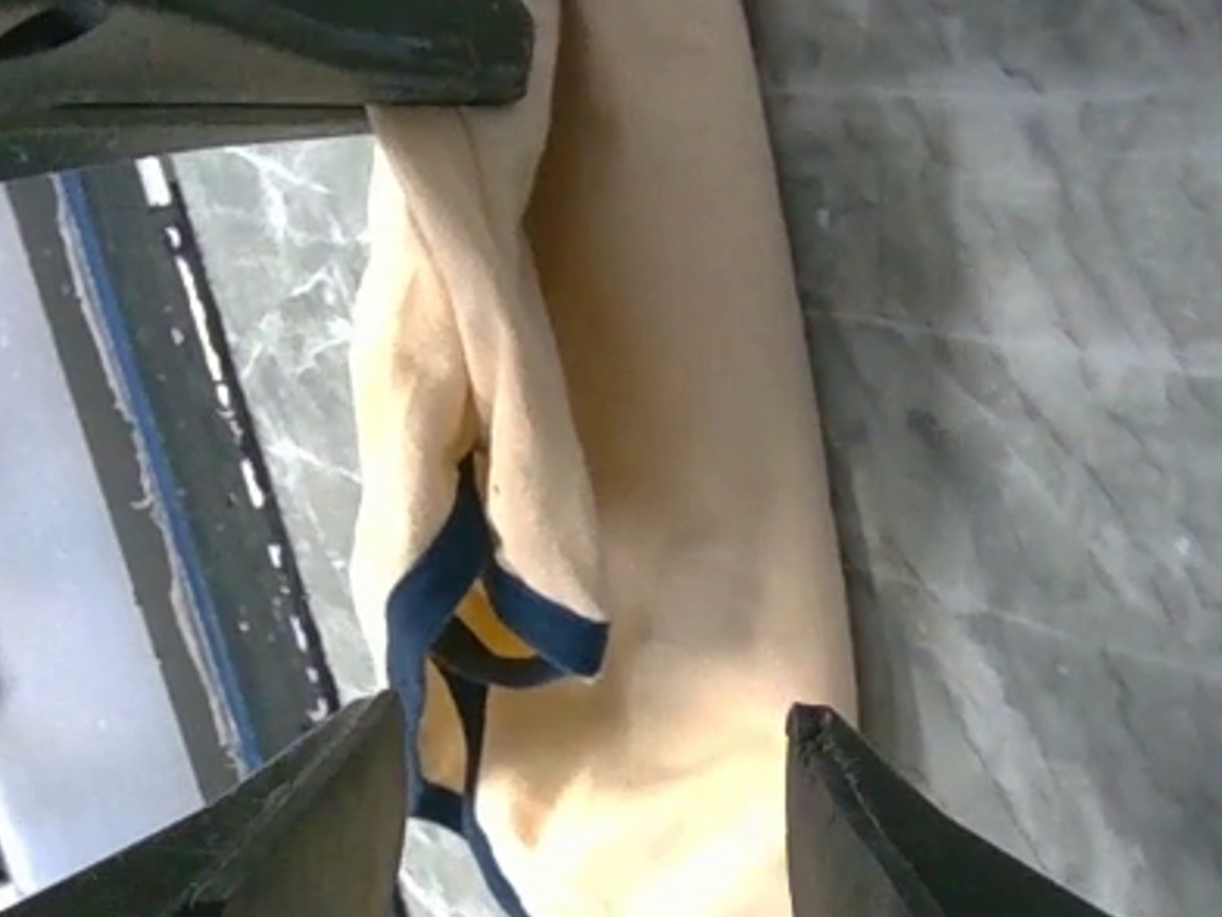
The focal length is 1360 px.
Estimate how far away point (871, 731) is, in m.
0.200
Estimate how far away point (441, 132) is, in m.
0.150
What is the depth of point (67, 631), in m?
0.537
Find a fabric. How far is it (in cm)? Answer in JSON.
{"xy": [590, 559], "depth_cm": 16.7}
